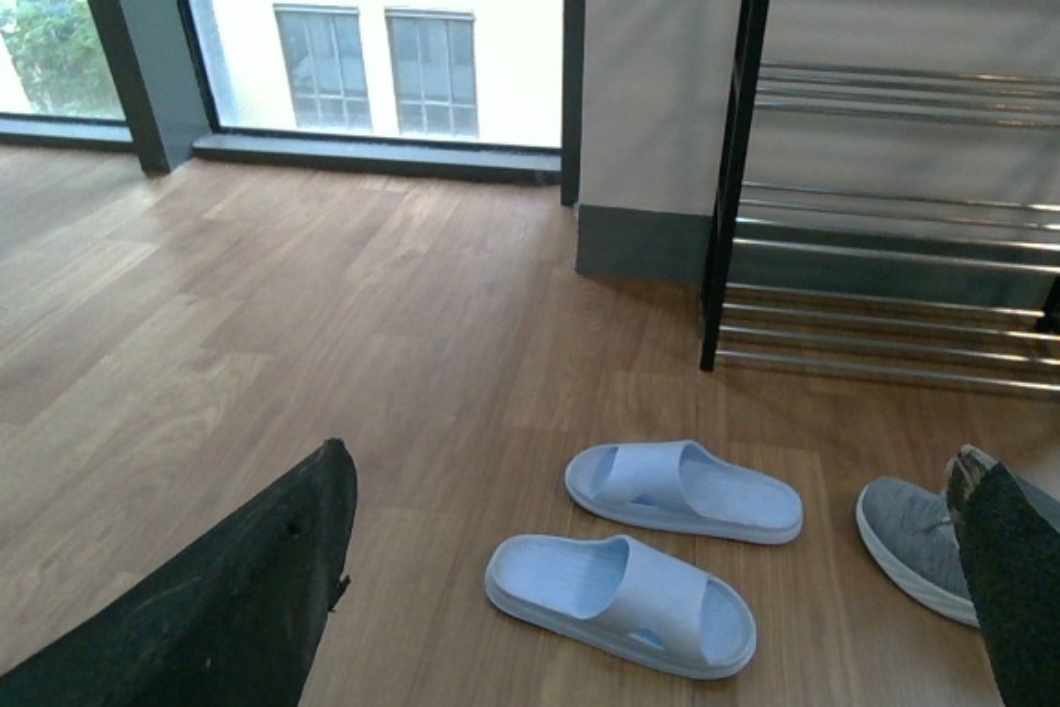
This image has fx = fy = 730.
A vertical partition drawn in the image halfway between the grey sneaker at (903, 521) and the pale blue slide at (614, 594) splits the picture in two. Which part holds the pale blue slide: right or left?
left

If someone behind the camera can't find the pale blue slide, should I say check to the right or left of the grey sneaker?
left

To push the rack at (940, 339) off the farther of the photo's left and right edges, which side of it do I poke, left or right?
right

